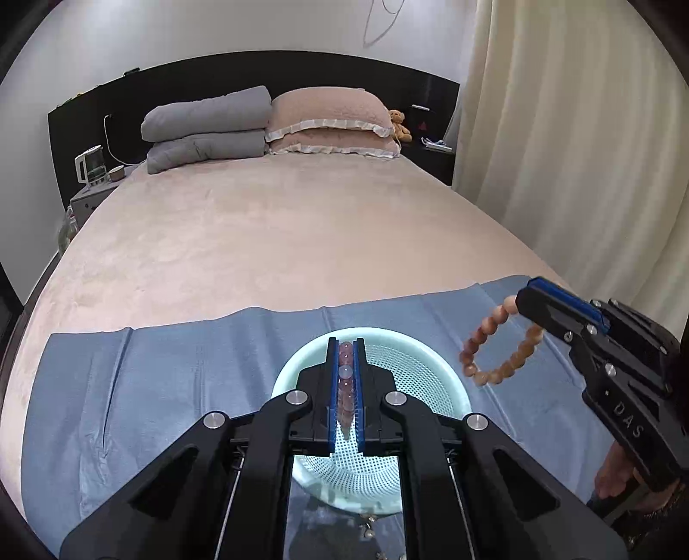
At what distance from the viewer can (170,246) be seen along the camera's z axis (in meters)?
0.518

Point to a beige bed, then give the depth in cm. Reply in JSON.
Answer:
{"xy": [280, 237], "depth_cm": 57.8}

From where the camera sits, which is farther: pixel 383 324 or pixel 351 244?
pixel 351 244

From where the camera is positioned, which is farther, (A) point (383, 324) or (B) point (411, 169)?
(B) point (411, 169)

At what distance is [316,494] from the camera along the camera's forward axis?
0.548 ft

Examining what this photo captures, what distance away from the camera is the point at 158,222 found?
1.953 feet

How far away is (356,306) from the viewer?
0.439m

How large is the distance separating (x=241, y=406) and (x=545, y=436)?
45.0 cm

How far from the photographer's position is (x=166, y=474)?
0.138ft

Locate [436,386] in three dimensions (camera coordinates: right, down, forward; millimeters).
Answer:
(112, 127, 287)

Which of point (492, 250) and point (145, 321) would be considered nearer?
point (145, 321)

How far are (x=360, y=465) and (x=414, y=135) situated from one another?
184.3 cm

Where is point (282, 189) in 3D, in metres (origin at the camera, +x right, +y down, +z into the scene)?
(-0.192, -0.288, 0.790)

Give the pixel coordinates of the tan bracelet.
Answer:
(495, 345)

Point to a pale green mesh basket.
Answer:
(448, 388)

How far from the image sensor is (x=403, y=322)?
0.425m

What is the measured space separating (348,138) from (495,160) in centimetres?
84.6

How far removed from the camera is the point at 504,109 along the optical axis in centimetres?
103.0

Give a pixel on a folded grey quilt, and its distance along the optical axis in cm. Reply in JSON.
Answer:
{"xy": [207, 129], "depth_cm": 93.9}

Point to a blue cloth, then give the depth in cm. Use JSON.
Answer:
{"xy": [172, 379], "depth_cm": 29.3}

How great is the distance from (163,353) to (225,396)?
126 millimetres

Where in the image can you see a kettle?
(91, 164)

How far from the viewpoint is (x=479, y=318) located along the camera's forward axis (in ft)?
1.461
